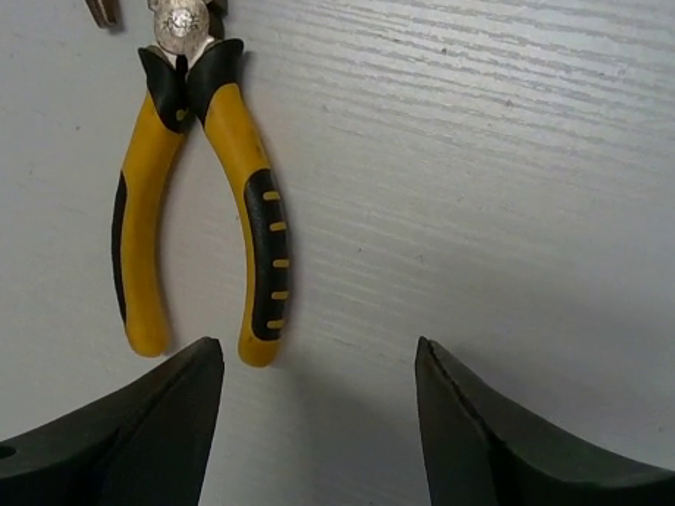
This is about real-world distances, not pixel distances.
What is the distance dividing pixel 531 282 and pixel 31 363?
18.0cm

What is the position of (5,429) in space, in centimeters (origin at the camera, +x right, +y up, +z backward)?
(-13.0, -6.9, -21.9)

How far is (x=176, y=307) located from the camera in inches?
7.62

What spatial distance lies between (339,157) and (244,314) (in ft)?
0.181

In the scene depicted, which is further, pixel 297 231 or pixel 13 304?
pixel 13 304

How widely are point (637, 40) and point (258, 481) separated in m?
0.176

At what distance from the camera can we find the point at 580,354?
162mm

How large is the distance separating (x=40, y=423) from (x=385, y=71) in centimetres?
17.9

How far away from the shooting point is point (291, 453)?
18.9 cm

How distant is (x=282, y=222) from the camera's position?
6.72 inches

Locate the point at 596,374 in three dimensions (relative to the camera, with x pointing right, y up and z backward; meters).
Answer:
(0.074, -0.035, -0.162)

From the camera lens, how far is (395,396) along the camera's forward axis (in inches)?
6.99

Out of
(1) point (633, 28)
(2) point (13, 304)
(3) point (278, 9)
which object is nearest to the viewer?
(1) point (633, 28)

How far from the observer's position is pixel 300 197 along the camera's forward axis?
7.03 inches

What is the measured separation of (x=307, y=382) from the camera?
185mm

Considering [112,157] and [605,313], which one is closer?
[605,313]

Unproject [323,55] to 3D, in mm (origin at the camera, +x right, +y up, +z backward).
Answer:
(-4, 58, -172)

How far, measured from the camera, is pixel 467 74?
0.163 meters

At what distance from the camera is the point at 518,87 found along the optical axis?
0.160 metres

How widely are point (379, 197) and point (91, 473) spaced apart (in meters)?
0.118

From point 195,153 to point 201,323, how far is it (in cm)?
5.6

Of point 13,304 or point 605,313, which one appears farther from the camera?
point 13,304

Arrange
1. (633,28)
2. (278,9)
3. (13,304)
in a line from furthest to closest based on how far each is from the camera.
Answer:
(13,304)
(278,9)
(633,28)
